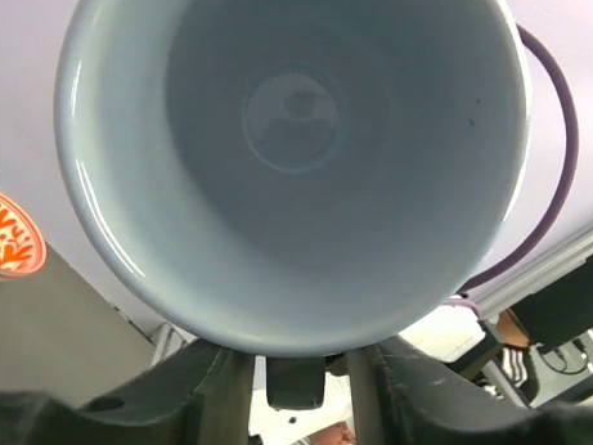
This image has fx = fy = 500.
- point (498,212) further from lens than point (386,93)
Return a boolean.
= False
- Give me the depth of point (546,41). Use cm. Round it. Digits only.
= 69
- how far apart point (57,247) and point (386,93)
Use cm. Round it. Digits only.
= 69
